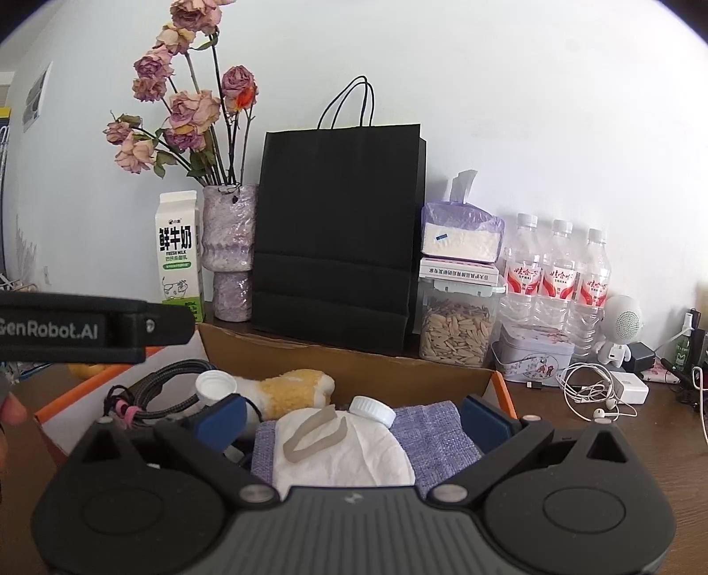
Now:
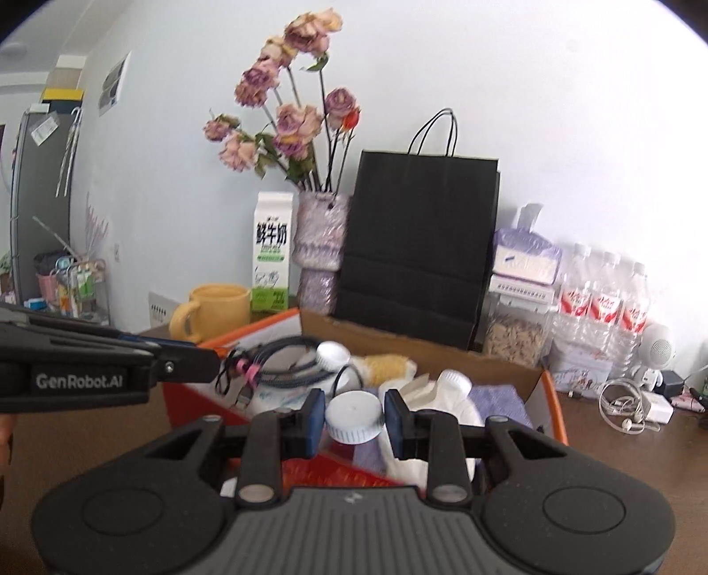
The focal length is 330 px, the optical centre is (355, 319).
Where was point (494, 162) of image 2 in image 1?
[416, 127]
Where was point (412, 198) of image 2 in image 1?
[323, 179]
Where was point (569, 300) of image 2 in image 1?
[517, 278]
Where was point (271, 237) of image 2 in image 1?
[175, 242]
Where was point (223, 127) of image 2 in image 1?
[123, 128]
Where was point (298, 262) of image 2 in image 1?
[207, 266]
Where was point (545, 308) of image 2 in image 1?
[490, 291]
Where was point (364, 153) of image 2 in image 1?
[268, 135]
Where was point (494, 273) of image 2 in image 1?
[424, 256]
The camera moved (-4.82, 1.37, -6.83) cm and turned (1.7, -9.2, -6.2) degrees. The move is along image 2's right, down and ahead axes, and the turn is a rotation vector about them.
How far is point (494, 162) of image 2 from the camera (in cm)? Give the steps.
Match in image 1: (416, 127)
Lens distortion: too large to triangulate
Depth ~ 42.6 cm
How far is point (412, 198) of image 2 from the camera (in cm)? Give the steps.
Match in image 1: (323, 179)
Lens distortion: too large to triangulate
Depth ~ 52.2 cm
